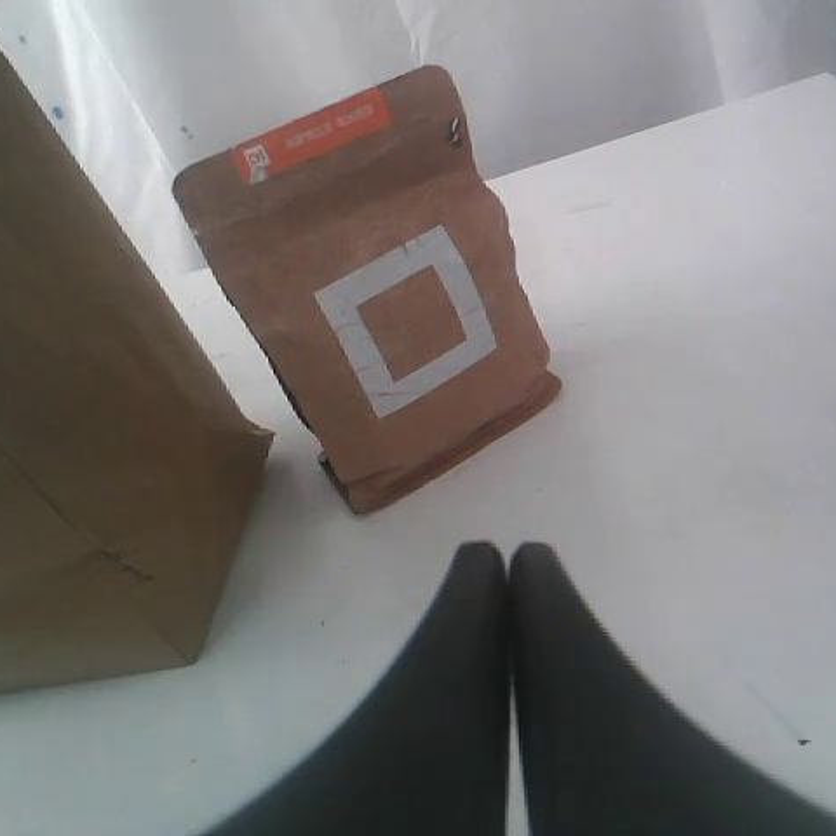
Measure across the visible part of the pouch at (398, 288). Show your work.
Real span: about 12.7 cm
Opposite edges: (261, 346), (512, 240)
Apparent span = sqrt((512 - 261)^2 + (346 - 240)^2) = 272 px
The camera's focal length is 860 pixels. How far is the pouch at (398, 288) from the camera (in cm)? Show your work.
Depth = focal length * real span / apparent span = 860 * 12.7 / 272 = 40.2 cm
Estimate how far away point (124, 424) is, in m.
0.368
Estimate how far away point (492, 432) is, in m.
0.441
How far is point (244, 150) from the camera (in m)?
0.350
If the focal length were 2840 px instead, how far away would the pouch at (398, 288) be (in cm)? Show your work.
Depth = focal length * real span / apparent span = 2840 * 12.7 / 272 = 132.6 cm
